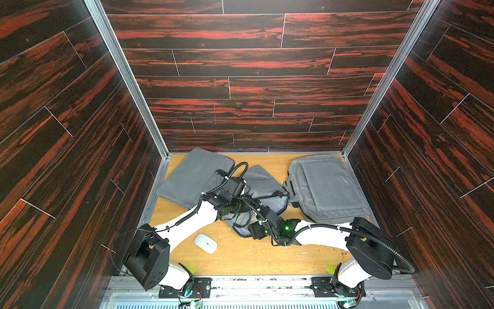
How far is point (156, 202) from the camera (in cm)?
100.1
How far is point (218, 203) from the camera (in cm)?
59.7
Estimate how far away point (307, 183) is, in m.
0.992
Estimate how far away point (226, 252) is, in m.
0.845
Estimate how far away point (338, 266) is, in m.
0.679
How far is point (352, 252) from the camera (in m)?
0.444
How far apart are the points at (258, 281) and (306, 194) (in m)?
0.459
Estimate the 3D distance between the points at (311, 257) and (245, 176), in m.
0.498
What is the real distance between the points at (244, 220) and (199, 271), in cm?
28.4
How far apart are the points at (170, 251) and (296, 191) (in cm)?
70.3
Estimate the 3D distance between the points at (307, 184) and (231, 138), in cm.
51.7
